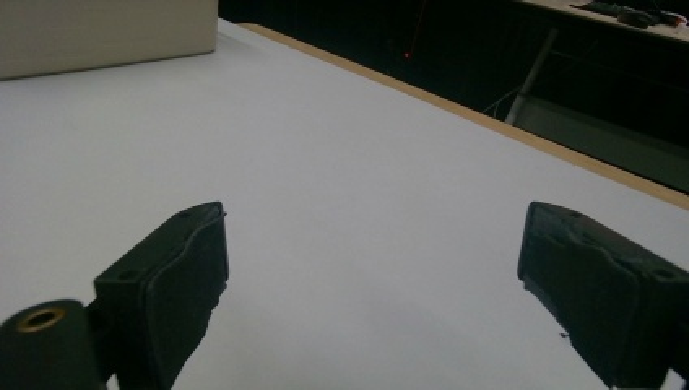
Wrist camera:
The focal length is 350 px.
1. Which of these two is further from the camera: the surface at <433, 270>, the surface at <387, 26>?
The surface at <387, 26>.
2. Which of these two is further from the camera: the surface at <511, 234>, the surface at <584, 75>?
The surface at <584, 75>.
3. Which of these two is further from the camera: the surface at <369, 86>, the surface at <437, 333>?
The surface at <369, 86>.
